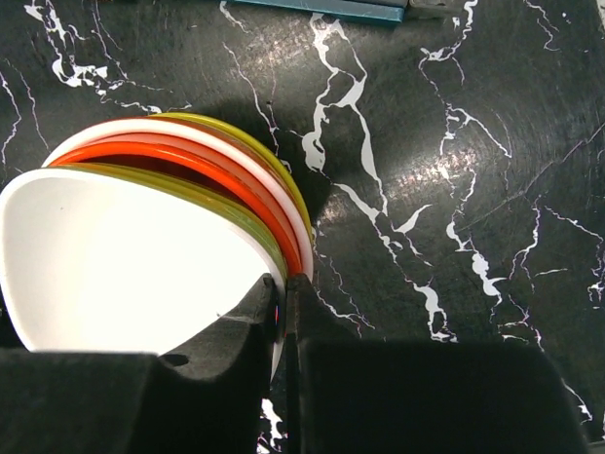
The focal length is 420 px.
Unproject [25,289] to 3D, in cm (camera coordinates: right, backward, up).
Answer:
(-10.5, -15.9, -2.4)

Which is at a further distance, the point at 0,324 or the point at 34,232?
the point at 0,324

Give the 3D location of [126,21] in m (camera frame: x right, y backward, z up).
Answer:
(-0.088, -0.211, 0.103)

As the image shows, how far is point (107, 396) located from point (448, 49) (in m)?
0.208

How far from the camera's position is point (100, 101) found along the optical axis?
0.749 feet

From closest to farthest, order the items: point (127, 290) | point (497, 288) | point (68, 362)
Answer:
point (68, 362) → point (127, 290) → point (497, 288)

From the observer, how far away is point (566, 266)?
0.228 metres

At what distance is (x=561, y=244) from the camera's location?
0.733ft

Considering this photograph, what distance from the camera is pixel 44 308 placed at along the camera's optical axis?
0.543ft

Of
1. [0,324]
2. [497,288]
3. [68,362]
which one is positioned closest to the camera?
[68,362]

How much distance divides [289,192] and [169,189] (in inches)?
1.96

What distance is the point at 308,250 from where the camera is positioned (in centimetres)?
16.7

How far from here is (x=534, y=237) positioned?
224mm

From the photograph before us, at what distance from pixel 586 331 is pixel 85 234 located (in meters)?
0.266

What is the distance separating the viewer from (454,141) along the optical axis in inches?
8.34

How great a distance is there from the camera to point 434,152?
21.5 centimetres

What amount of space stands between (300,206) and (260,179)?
1.11 inches

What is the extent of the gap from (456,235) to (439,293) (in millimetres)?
37

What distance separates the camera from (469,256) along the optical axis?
0.765ft

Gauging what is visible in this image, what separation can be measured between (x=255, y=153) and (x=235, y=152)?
0.014 metres

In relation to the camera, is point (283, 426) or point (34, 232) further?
point (283, 426)

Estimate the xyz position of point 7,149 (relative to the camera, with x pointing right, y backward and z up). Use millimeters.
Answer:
(-173, -246, 46)

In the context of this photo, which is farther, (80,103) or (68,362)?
(80,103)
